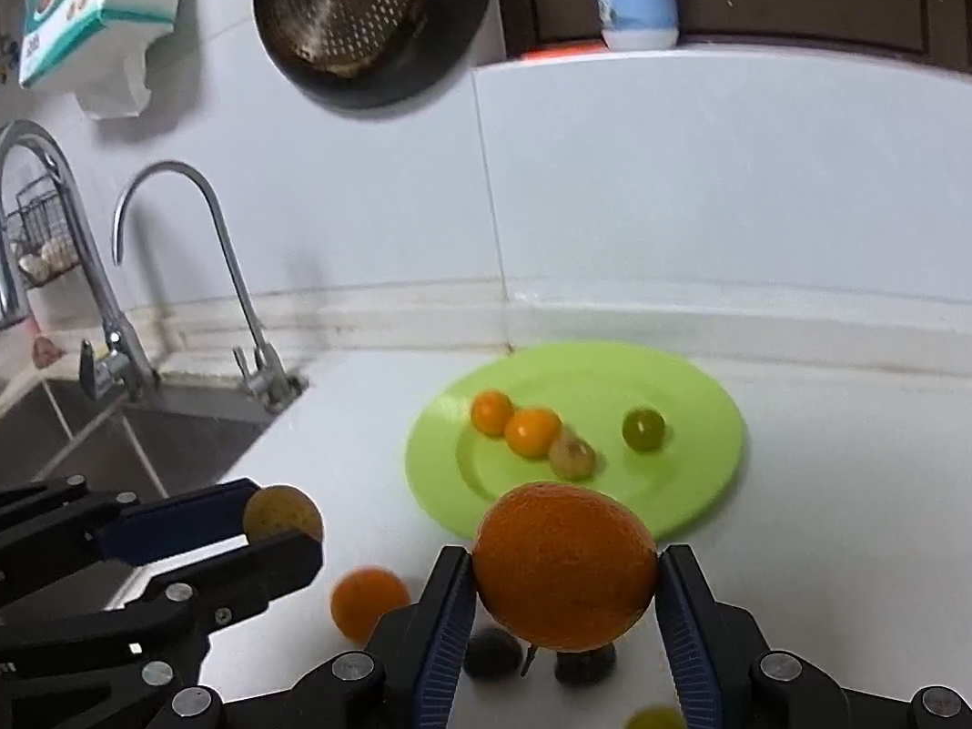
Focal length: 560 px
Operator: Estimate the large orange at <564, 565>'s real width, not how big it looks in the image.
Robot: About 3.7 cm.
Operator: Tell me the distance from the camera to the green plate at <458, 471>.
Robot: About 34.8 cm.
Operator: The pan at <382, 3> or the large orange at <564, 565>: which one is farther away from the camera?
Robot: The pan.
